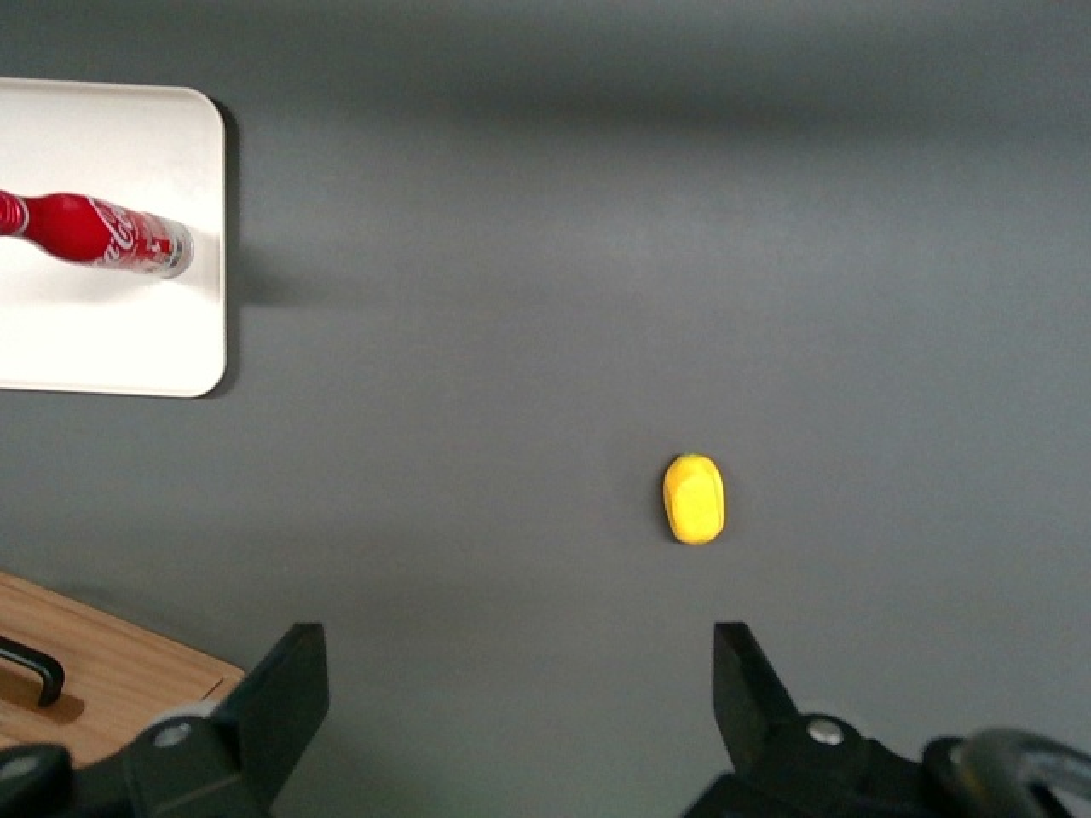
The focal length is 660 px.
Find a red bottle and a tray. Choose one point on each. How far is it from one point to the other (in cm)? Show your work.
Red bottle: at (99, 234), depth ≈ 46.7 cm
Tray: at (104, 343), depth ≈ 58.6 cm
Difference in the image plane ≈ 10.3 cm
Depth difference = 58.6 - 46.7 = 11.9 cm
Straight-line distance = √(difference in the image plane² + depth difference²) = √(10.3² + 11.9²) = 15.7 cm
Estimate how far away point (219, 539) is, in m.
0.607
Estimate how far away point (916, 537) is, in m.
0.609
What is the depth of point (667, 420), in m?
0.596
